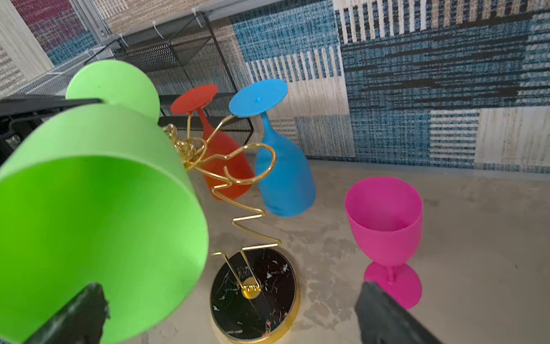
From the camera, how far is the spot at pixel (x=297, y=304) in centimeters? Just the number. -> 46.5
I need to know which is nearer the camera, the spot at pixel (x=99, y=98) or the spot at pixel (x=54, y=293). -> spot at pixel (x=54, y=293)
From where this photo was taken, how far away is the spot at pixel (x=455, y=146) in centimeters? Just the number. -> 58.5
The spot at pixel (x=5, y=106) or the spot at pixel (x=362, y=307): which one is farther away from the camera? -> spot at pixel (x=5, y=106)
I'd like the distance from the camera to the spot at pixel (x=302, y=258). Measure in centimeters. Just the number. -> 52.6
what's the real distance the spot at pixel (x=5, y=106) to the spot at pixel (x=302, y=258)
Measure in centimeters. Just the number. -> 46.9
